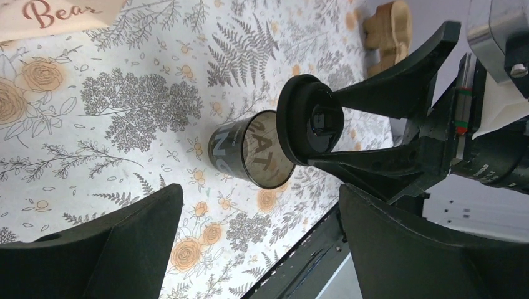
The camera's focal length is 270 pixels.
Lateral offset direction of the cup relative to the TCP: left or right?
Looks like left.
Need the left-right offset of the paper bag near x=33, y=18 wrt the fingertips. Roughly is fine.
19 cm left, roughly.
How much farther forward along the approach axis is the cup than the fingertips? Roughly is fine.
About 10 cm, forward only.
